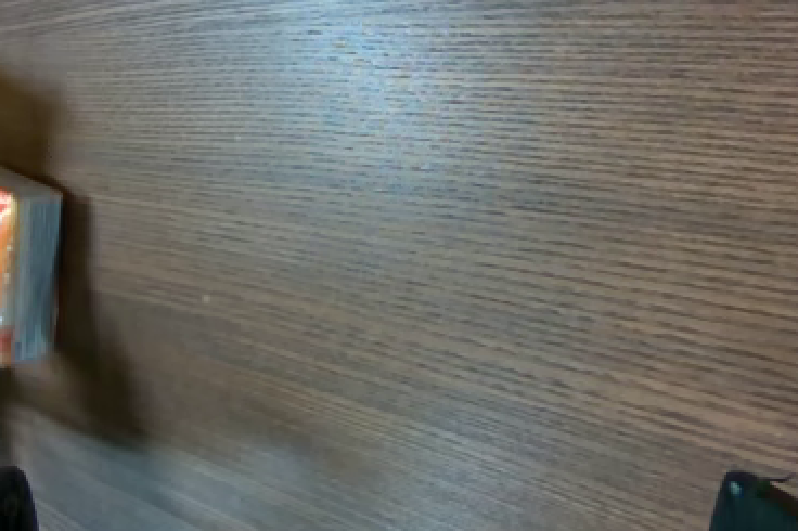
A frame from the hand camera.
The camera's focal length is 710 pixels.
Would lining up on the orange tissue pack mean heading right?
No
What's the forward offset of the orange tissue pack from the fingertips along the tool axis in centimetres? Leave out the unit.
17.6
